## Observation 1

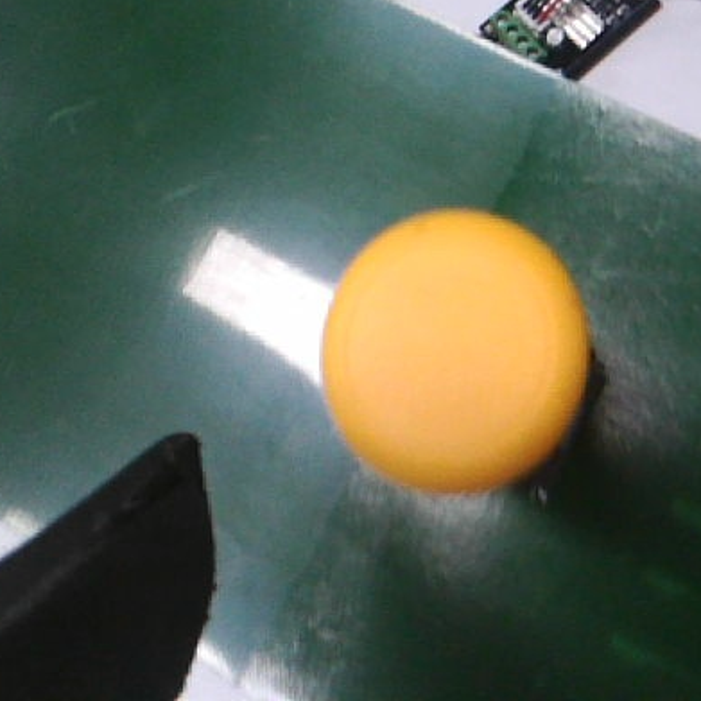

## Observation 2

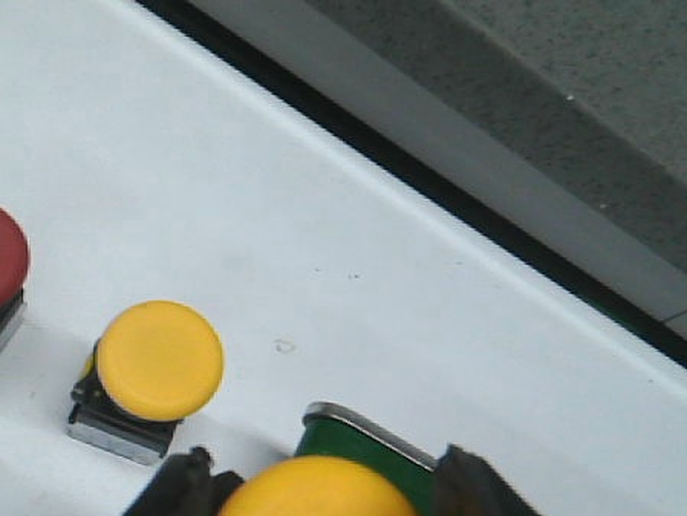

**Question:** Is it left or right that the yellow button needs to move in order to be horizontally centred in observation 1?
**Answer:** Left.

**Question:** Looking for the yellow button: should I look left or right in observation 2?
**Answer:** Left.

